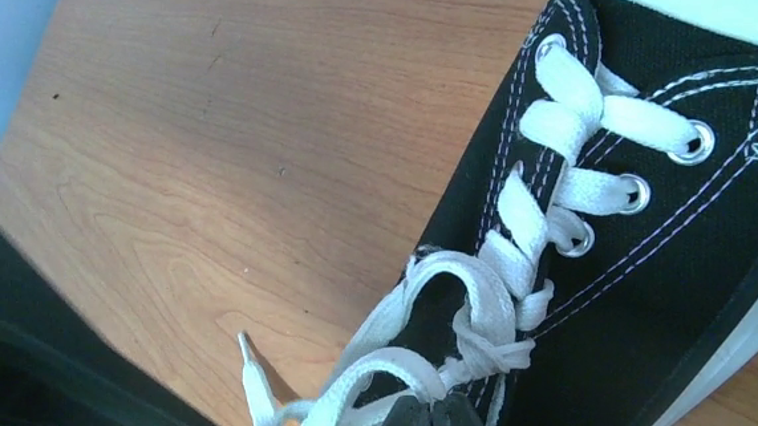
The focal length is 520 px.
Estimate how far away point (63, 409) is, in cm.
12.7
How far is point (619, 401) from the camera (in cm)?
11.5
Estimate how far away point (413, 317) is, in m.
0.121
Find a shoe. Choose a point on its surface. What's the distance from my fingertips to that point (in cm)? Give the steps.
Where the fingertips would meet: pixel (431, 421), depth ≈ 9.5 cm
Shoe: pixel (641, 211), depth ≈ 11.8 cm
Forward = object depth − fingertip depth = 11.8 − 9.5 = 2.3 cm
Right of the fingertips ≈ 4.8 cm
Down from the fingertips ≈ -4.0 cm
Total distance = √(forward² + right² + down²) = √(2.3² + 4.8² + (-4.0)²) = 6.7 cm
